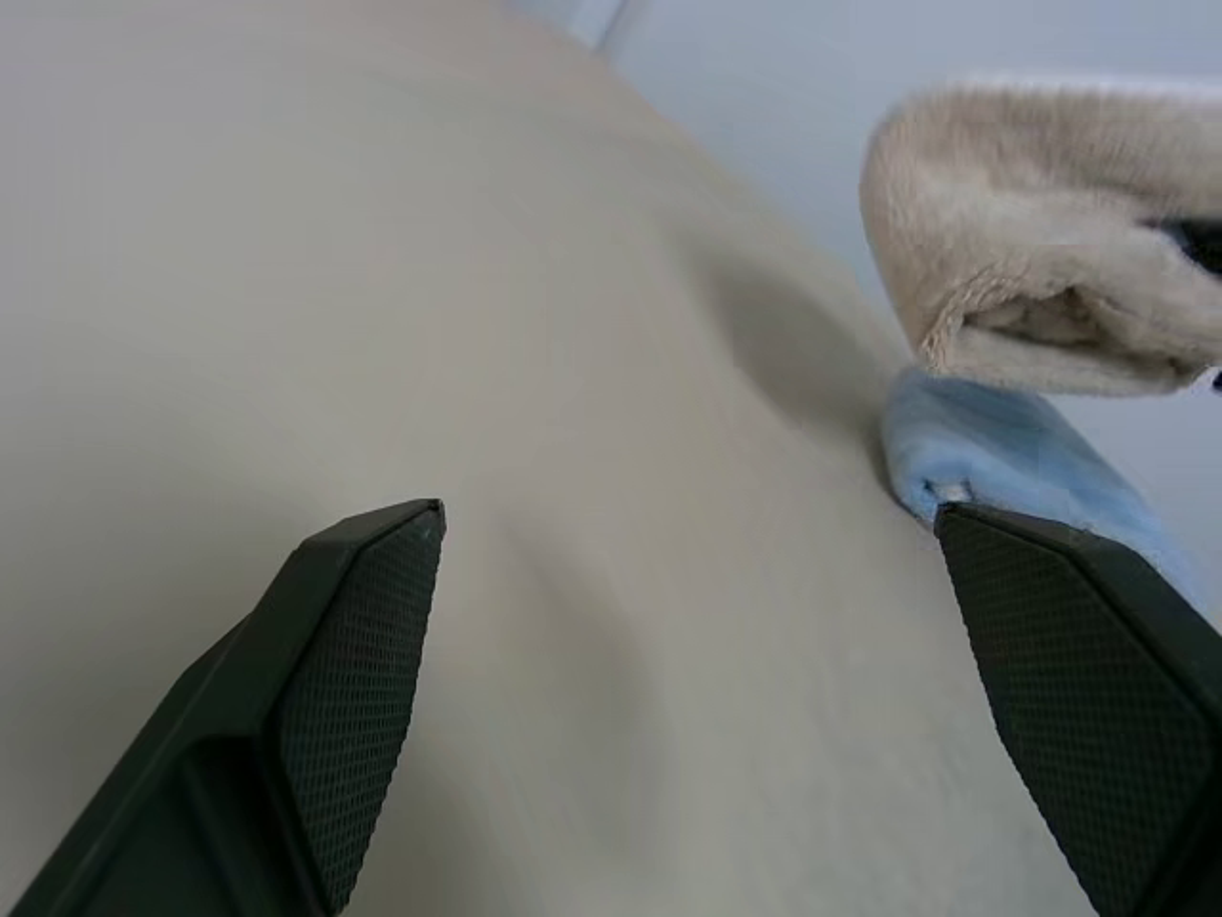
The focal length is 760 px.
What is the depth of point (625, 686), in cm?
15.9
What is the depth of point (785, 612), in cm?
21.1
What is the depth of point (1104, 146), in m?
0.247
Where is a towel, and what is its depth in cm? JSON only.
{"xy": [1016, 201], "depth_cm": 25.8}
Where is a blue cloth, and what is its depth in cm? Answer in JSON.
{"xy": [965, 440], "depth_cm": 29.5}
